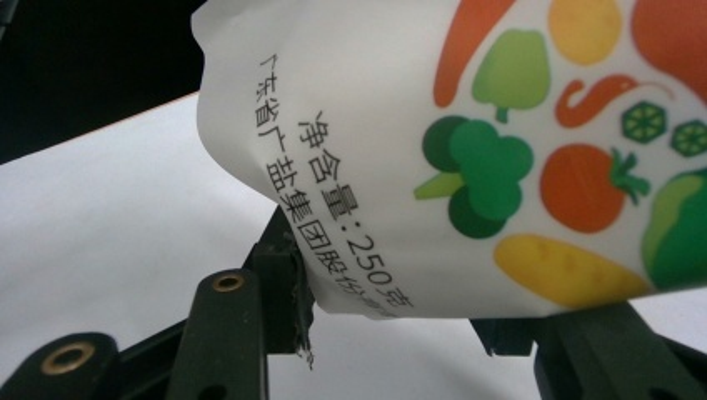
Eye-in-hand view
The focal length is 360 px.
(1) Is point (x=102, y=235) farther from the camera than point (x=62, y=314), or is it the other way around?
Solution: Point (x=102, y=235) is deeper.
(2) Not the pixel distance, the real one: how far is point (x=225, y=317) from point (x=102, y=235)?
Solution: About 21.1 cm apart.
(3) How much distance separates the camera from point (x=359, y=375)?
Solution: Estimated at 15.0 cm.
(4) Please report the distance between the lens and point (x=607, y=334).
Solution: 5.8 cm.
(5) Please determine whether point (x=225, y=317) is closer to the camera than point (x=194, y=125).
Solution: Yes
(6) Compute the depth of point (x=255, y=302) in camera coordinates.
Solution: Around 6.5 cm.
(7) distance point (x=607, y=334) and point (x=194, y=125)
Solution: Roughly 33.7 cm in a straight line.
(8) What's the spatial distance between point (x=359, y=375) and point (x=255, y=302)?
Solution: That's roughly 10.3 cm.
